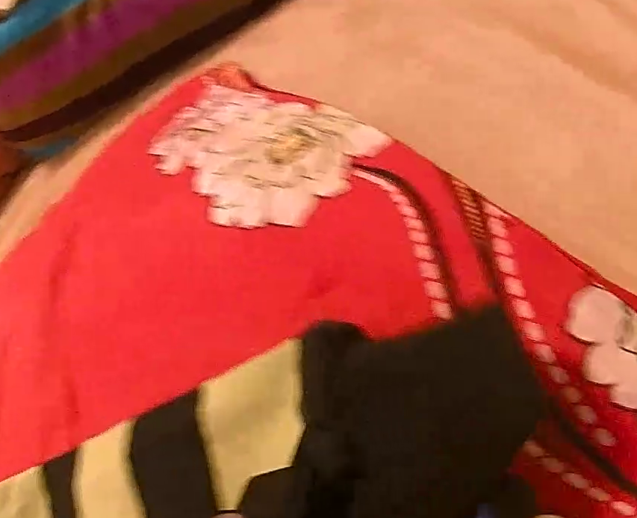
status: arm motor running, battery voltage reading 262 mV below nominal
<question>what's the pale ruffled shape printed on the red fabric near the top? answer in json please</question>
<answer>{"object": "flower print"}</answer>
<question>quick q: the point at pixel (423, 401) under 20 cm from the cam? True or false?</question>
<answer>True</answer>
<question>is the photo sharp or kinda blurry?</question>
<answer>it's kinda blurry, with soft edges and smeared details.</answer>
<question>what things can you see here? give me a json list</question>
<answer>["red floral fabric", "black and yellow striped item", "multicolored striped fabric item", "beige fabric surface"]</answer>
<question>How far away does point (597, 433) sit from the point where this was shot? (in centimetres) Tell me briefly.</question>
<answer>Point (597, 433) is at a depth of 10.9 cm.</answer>
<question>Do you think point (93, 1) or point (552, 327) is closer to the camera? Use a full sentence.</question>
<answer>Measured from the camera, the closer of point (93, 1) and point (552, 327) is point (552, 327).</answer>
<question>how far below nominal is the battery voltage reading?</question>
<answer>the battery voltage reading is 262 mV below nominal.</answer>
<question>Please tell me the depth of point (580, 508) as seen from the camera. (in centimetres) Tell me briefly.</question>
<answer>The camera sees point (580, 508) at a depth of 10.0 cm.</answer>
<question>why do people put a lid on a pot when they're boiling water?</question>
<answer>a lid traps the heat so the water boils faster.</answer>
